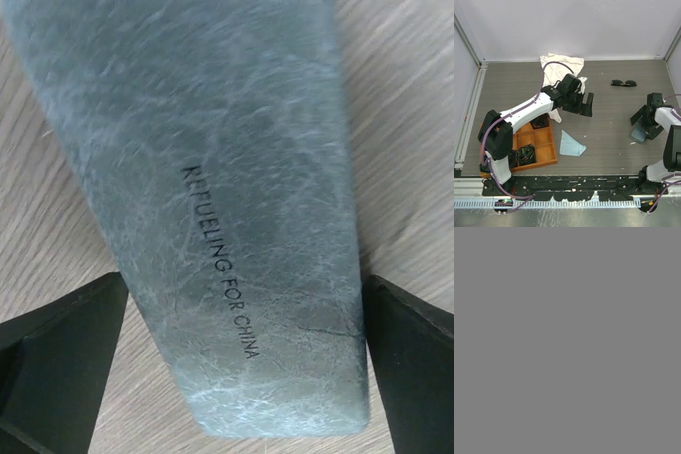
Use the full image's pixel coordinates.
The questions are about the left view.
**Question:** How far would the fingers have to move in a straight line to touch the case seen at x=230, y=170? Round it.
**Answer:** About 6 centimeters.

